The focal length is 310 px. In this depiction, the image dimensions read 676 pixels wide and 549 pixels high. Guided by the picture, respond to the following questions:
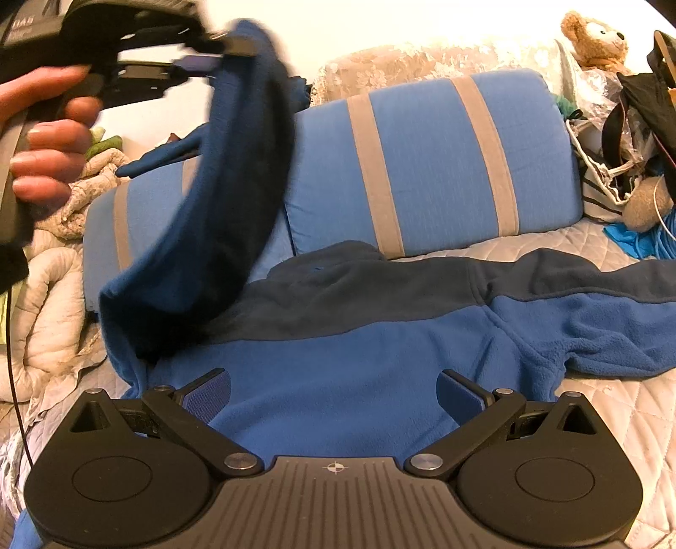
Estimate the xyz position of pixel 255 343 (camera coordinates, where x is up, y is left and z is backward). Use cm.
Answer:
(-5.9, 9.9, -39.1)

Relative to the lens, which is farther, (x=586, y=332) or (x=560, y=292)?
(x=560, y=292)

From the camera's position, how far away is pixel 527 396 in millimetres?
196

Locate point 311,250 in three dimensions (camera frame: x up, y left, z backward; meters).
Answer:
(0.082, 0.041, -0.564)

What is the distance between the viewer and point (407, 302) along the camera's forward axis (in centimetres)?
38.0

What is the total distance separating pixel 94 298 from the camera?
61.2 centimetres

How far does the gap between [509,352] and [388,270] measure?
21.2cm

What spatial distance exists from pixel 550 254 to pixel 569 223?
226 mm

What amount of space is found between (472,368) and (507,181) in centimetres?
36.5

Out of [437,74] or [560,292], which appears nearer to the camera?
[560,292]

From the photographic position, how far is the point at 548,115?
1.336 feet

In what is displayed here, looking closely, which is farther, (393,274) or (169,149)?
(169,149)

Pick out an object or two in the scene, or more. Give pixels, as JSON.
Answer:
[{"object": "teddy bear", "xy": [596, 33]}]

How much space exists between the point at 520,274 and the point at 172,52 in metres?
1.142

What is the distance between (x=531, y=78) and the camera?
405 millimetres

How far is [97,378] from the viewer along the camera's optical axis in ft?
1.494

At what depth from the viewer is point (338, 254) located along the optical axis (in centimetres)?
47.6

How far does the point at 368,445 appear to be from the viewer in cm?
21.5
